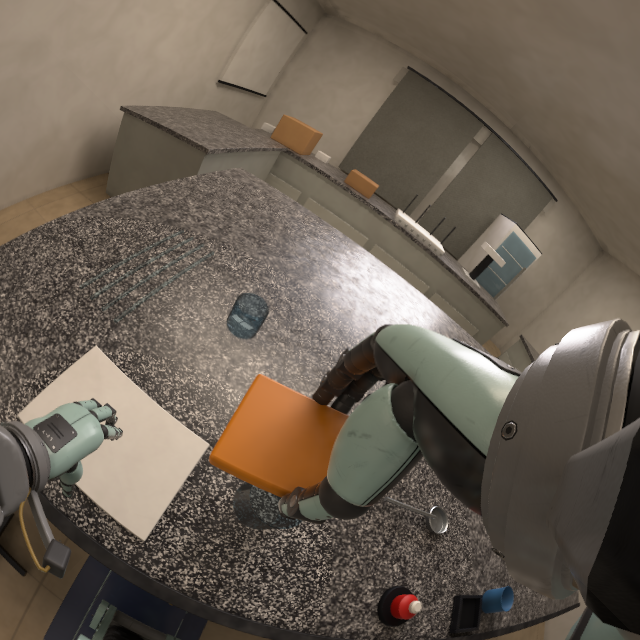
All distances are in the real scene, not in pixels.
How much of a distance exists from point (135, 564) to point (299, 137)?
3544 mm

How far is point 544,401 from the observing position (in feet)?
0.120

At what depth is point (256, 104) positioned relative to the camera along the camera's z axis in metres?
3.783

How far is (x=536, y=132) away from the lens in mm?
2473

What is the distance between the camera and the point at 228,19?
1.758m

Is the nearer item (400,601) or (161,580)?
(161,580)

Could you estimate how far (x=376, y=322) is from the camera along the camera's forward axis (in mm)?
1215

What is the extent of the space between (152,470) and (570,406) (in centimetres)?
58.3

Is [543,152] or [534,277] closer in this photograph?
[543,152]

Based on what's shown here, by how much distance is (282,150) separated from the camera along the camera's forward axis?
8.801 feet

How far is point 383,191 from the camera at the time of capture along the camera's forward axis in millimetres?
4172

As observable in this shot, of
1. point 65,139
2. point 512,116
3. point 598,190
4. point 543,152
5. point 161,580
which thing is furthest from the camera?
point 543,152

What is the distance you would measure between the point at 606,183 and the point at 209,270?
4.206m

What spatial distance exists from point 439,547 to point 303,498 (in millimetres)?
839

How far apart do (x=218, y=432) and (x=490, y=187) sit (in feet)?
15.909

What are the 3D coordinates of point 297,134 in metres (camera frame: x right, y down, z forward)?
(-0.258, -2.131, 2.760)

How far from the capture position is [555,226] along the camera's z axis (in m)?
3.664

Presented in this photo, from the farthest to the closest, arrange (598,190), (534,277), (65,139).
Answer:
(534,277) > (598,190) > (65,139)

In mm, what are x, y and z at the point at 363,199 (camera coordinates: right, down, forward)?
(484, -1339, 2924)

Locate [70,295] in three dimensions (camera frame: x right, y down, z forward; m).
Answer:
(-0.628, -0.062, 0.515)

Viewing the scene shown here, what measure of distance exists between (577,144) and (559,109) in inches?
22.13

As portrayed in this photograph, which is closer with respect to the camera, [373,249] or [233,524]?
[233,524]

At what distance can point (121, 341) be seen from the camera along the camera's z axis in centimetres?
54.3
